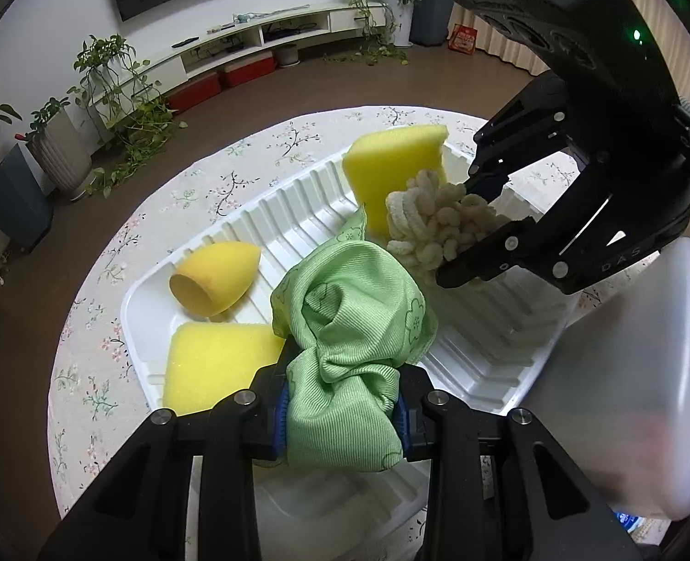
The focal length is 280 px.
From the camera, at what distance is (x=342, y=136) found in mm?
254

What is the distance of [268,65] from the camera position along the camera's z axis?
1.35 m

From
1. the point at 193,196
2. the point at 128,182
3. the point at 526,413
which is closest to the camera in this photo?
the point at 526,413

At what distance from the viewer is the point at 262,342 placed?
0.417 feet

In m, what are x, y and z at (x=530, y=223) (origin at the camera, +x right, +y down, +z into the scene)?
(0.081, -0.024, 0.103)

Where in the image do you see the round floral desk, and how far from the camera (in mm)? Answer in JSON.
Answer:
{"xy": [195, 181], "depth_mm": 231}

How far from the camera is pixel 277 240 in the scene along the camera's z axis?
0.19 m

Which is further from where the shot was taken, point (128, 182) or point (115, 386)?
point (128, 182)

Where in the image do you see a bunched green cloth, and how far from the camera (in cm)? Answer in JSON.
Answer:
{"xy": [355, 318], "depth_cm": 7.4}

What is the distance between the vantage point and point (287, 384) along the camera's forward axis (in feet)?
0.27

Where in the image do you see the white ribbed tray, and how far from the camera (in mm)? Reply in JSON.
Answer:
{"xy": [290, 211], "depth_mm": 192}

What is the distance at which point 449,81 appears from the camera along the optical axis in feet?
4.37

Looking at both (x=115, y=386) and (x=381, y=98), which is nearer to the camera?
(x=115, y=386)

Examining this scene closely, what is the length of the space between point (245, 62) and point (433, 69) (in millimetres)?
1208

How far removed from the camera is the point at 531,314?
157 millimetres

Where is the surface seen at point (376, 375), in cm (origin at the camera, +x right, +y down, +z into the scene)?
(0.9, 2.6, 7.5)

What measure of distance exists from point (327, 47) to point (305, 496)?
2.37 metres

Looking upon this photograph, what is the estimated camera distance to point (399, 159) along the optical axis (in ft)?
0.46

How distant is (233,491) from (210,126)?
1.46m

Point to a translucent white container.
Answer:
(630, 507)

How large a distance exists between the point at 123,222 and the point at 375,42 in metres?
2.07
